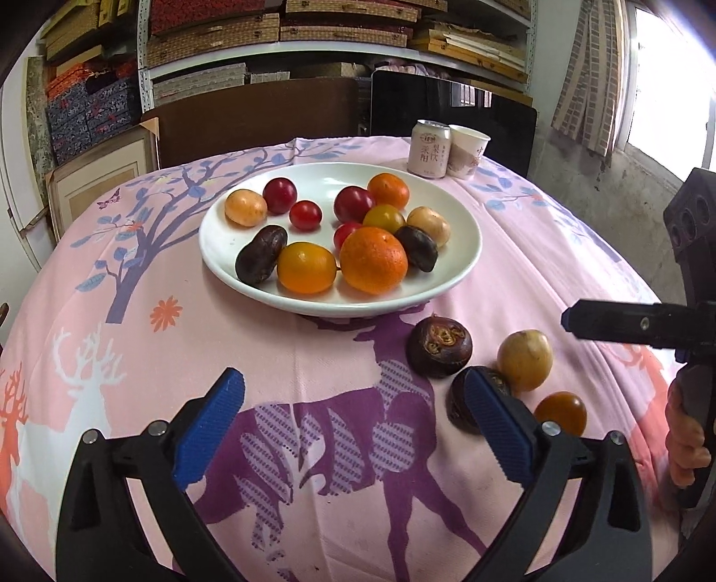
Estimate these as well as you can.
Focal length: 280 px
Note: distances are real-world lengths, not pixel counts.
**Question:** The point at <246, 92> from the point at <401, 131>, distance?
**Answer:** around 0.643 m

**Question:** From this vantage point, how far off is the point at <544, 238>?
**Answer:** around 0.285 m

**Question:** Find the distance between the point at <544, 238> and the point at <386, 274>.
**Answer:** around 0.255 m

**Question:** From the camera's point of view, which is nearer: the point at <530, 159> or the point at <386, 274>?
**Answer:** the point at <386, 274>

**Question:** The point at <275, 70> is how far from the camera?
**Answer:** around 0.845 m

